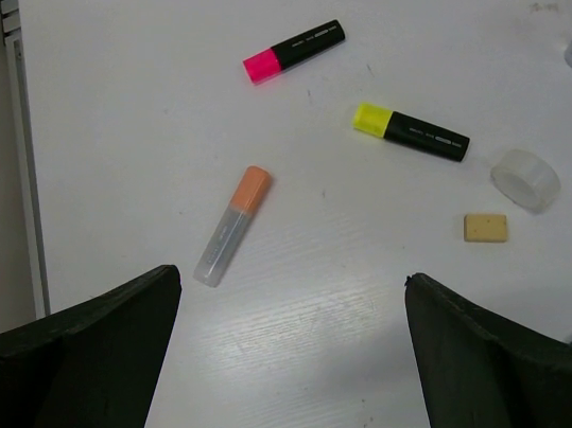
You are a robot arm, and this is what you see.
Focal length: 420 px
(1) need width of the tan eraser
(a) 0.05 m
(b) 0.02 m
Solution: (b)
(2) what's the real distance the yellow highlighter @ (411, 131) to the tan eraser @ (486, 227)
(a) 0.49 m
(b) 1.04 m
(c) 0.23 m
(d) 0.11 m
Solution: (d)
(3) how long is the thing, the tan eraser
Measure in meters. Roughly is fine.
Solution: 0.03 m.
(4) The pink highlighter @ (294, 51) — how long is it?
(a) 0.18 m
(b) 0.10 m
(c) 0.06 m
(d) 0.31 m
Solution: (b)
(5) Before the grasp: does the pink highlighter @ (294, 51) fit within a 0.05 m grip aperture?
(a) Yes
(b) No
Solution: (a)
